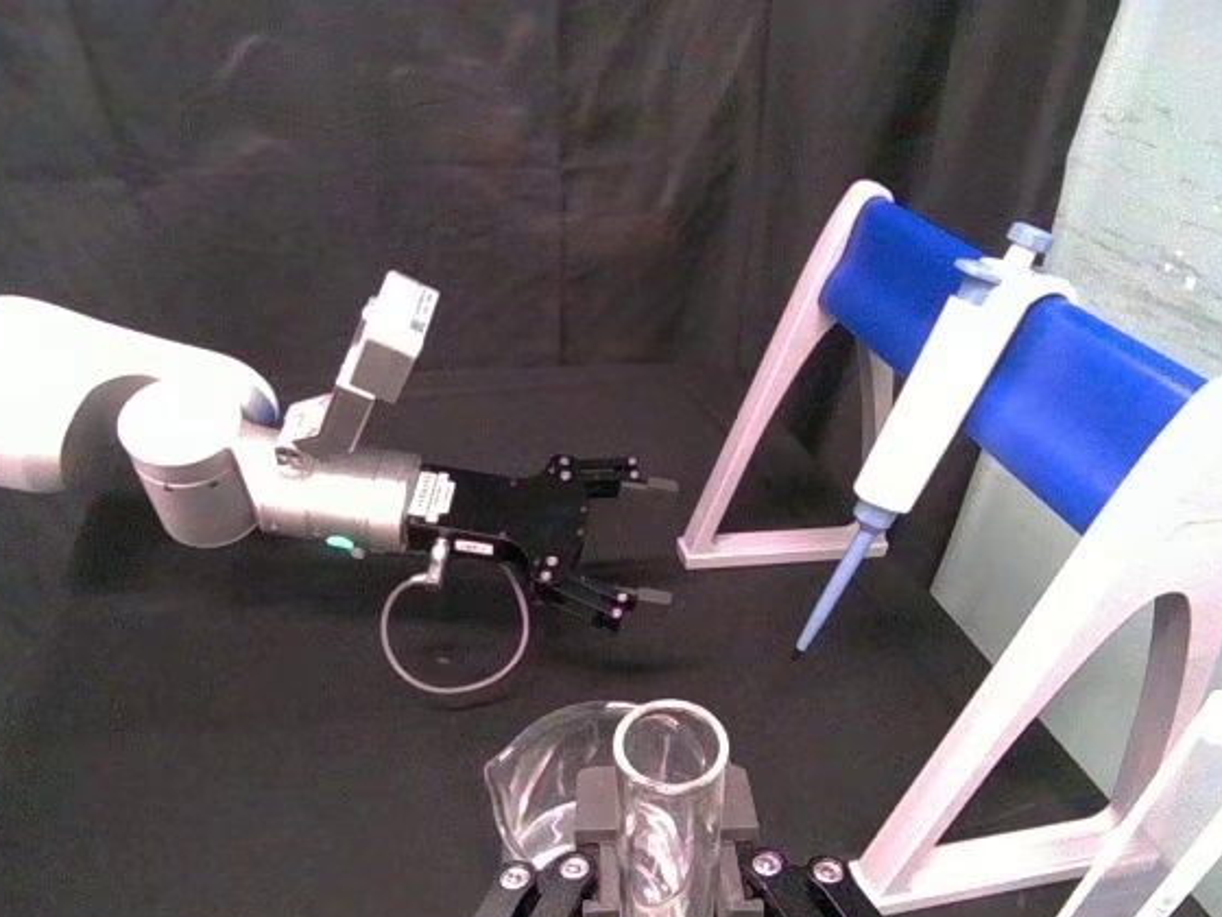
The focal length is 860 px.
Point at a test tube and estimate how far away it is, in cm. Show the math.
Pixel: (668, 743)
Edge pixels: (618, 834), (719, 834)
Span in pixels = 719 - 618 = 101 px
Real span ~ 1.6 cm
Depth = focal length * real span / span in pixels = 860 * 1.6 / 101 = 13.6 cm
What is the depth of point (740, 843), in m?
0.145
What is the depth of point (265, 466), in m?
0.448
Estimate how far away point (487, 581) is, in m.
0.603
